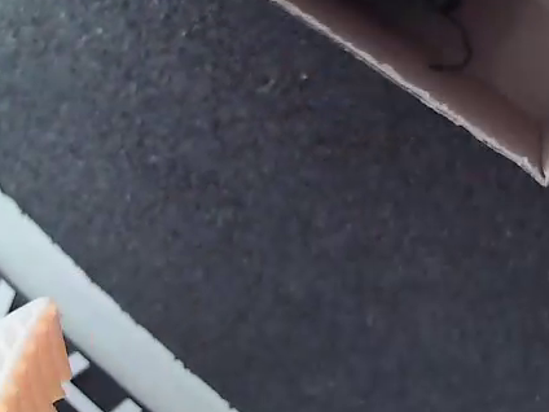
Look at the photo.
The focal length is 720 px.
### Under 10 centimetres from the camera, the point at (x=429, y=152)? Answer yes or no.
no

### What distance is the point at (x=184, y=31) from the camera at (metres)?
0.261 metres

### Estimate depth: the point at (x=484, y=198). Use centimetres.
23.6 centimetres

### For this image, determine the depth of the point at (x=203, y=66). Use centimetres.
26.2 centimetres

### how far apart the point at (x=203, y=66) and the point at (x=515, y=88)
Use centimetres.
11.4 centimetres

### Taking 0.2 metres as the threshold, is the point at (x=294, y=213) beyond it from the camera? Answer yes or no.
yes

